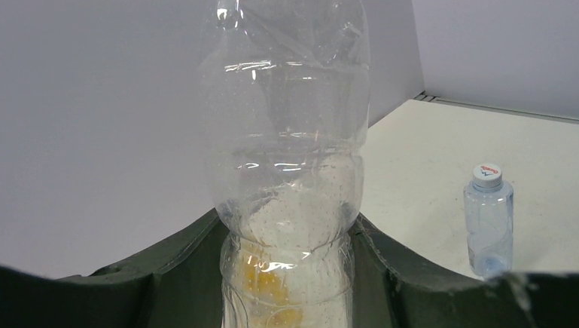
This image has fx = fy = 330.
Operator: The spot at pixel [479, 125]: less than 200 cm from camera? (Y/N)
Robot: Y
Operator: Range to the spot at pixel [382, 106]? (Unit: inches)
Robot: 37.5
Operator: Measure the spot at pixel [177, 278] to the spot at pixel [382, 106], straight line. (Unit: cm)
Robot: 94.7
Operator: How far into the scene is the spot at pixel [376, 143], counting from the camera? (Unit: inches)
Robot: 33.7
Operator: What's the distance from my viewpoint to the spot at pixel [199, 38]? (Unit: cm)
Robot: 63.4
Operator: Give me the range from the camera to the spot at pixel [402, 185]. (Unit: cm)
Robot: 68.9
